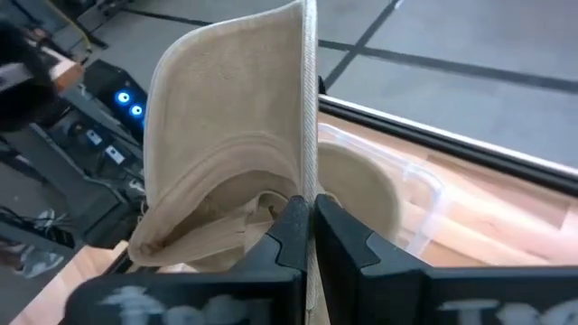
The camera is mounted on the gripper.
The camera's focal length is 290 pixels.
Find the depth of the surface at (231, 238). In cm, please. 16.2 centimetres.
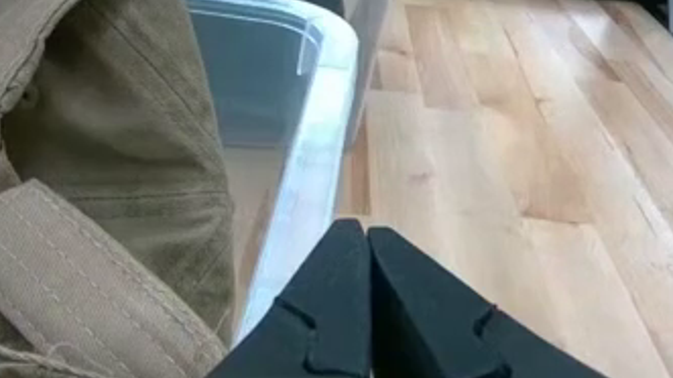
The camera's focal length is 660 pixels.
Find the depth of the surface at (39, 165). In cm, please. 20.7 centimetres.
